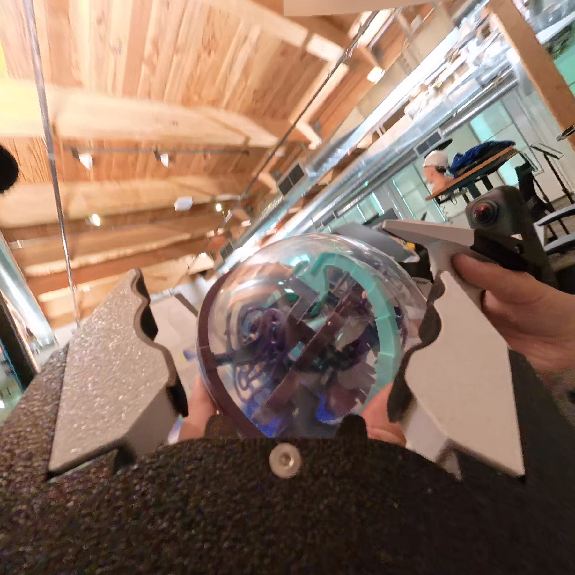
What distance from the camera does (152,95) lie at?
8.493 ft

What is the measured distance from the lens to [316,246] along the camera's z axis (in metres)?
0.17

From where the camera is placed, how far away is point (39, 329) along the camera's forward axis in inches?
180.24

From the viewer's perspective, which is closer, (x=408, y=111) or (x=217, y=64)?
(x=217, y=64)

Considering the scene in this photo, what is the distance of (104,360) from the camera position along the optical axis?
0.245ft

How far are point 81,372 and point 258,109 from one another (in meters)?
4.21

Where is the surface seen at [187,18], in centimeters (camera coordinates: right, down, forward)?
(-83.4, -225.2, 212.5)

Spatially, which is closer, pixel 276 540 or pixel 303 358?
pixel 276 540

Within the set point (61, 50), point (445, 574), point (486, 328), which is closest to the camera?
point (445, 574)

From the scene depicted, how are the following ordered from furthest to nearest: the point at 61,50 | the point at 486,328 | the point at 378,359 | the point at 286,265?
the point at 61,50
the point at 286,265
the point at 378,359
the point at 486,328

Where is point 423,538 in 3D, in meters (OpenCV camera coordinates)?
(0.022, 0.040, 0.041)

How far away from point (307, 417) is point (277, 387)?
2.1 centimetres

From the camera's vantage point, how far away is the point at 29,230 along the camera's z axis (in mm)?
3497

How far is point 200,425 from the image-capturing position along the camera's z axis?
13.0 centimetres

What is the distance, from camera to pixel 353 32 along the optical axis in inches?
121.48

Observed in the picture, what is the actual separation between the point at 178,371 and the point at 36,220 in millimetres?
3449

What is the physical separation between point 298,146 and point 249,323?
17.422ft

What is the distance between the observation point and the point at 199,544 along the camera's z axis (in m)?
0.04

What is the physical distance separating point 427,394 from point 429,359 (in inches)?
0.50

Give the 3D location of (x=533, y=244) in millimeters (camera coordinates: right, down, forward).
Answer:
(218, -38, 227)

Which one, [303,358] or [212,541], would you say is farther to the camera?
[303,358]

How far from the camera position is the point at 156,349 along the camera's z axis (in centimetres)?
7.9

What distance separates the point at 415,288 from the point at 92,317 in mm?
165
